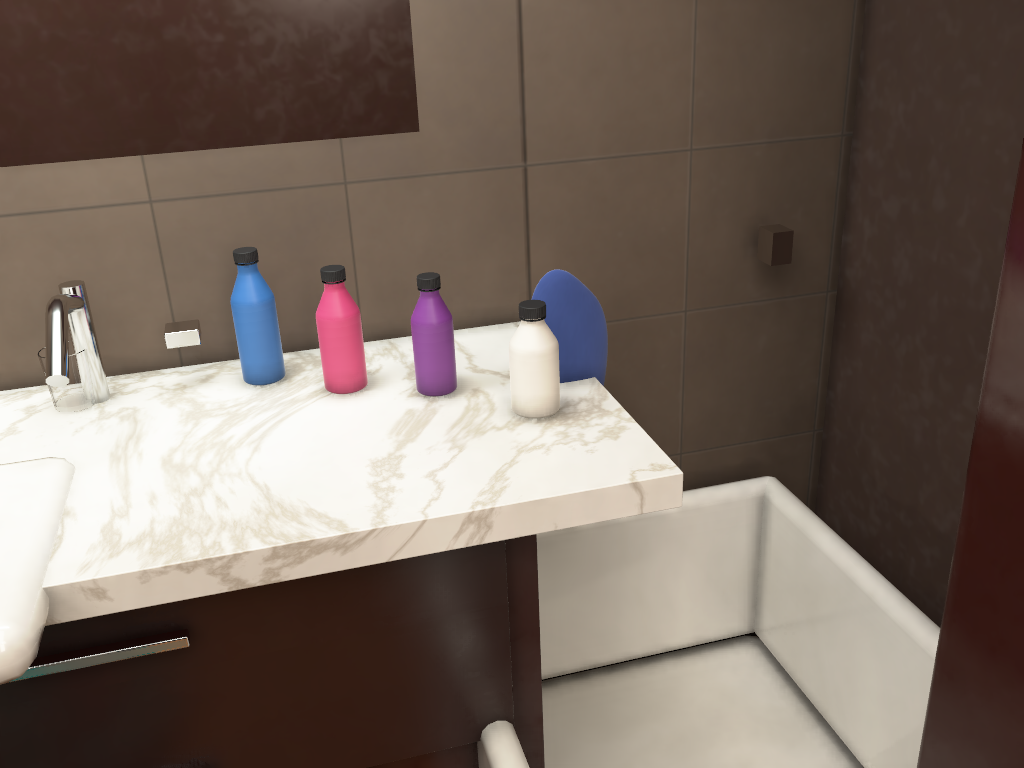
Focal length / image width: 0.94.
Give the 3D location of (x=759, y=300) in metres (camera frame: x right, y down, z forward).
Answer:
(0.471, -0.159, 1.846)

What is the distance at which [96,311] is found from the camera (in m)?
1.52

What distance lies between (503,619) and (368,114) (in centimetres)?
80.1

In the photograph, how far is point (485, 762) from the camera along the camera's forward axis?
1.34m

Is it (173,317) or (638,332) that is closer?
(173,317)

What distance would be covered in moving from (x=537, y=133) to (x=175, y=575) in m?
0.92

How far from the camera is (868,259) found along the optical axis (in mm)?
1773

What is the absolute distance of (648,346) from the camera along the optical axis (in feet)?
5.97

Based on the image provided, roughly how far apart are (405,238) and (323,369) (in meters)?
0.29

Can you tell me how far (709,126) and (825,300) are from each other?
44.0cm

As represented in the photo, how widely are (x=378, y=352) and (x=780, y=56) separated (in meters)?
0.86

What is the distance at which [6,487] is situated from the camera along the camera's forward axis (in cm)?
120.0

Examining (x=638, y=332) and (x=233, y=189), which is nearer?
(x=233, y=189)

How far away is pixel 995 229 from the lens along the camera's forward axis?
4.779 ft

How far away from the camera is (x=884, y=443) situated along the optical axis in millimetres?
1807

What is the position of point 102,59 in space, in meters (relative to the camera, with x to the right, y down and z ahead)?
(-0.588, -0.466, 1.393)

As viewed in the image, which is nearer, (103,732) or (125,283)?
(103,732)

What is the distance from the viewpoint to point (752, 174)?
1.74 metres

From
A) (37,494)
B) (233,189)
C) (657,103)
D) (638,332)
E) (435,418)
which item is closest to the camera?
(37,494)

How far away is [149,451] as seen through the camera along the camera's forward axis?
1.32 metres

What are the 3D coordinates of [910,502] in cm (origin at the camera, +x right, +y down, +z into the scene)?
(72.2, 21.5, 175.6)

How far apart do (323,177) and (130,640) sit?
2.499 feet

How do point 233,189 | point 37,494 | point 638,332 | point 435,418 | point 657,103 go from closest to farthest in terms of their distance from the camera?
1. point 37,494
2. point 435,418
3. point 233,189
4. point 657,103
5. point 638,332
